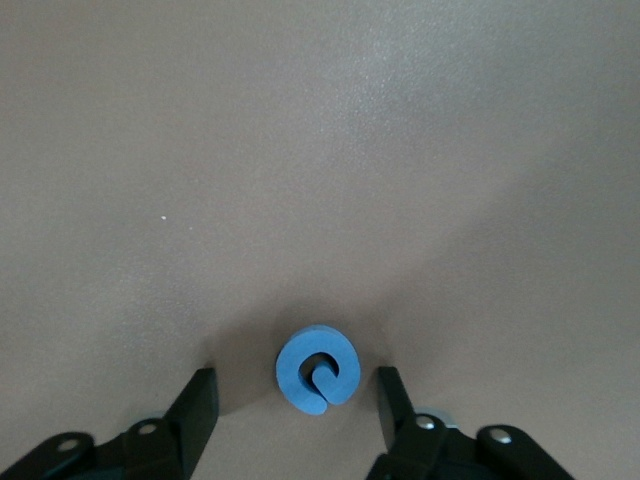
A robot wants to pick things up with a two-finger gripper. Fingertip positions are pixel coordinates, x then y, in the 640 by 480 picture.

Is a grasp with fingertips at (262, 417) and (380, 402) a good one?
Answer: No

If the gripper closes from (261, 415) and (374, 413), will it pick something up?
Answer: No

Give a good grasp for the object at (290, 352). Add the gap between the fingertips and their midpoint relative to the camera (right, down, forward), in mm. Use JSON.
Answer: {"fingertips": [[250, 362], [384, 372]], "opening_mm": 53, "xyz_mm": [-2, 50, 153]}

